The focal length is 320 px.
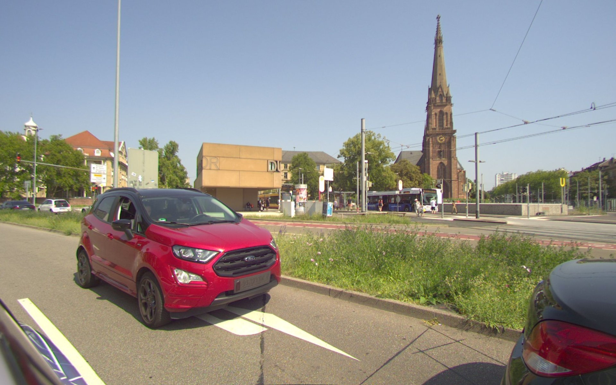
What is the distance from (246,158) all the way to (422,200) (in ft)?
68.4

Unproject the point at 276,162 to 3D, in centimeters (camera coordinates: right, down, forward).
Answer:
(-324, -333, 3844)

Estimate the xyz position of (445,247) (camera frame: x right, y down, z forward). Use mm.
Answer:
(2866, 1099, 6436)

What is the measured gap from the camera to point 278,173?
3820 cm

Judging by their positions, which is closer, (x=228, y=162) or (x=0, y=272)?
(x=0, y=272)

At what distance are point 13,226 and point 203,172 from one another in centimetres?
1805

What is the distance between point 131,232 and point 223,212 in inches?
56.9

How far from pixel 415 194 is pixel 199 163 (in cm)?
2660

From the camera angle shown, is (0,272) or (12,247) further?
(12,247)

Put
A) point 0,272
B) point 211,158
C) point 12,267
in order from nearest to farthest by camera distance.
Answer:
1. point 0,272
2. point 12,267
3. point 211,158

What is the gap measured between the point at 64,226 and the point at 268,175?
81.4 feet

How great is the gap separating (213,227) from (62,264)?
18.0ft

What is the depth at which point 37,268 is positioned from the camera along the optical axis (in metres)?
6.88

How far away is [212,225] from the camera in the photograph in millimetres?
4164

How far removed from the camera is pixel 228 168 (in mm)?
36097

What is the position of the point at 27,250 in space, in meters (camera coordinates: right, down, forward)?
(-8.06, 1.68, 9.36)

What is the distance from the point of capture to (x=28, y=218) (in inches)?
773

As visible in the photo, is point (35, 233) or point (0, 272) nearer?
point (0, 272)

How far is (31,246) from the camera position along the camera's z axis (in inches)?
404

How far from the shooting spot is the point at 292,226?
18172mm

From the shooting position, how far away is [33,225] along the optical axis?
16.6 m

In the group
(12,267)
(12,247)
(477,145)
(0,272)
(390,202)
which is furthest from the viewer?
(390,202)

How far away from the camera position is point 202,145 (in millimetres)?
35149
